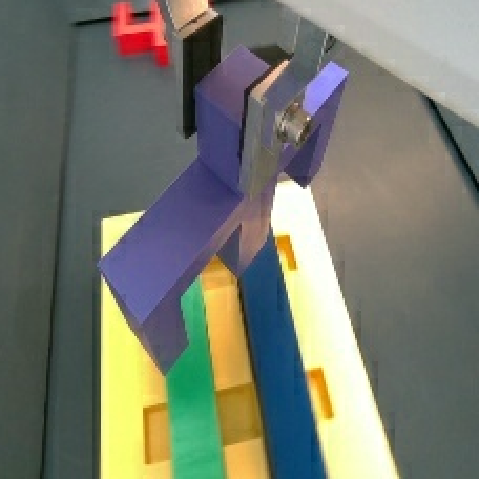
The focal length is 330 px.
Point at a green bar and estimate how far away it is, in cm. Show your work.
Position in the image: (196, 438)
Opposite edges: (166, 382), (212, 378)
Apparent size = √((212 - 166)² + (382 - 378)²) = 46 px
Real size ≈ 3.7 cm
Distance from the camera = focal length · real size / apparent size = 330 · 3.7 / 46 = 26.5 cm
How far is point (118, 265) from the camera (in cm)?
15.0
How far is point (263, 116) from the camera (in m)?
0.117
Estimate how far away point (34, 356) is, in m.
0.335
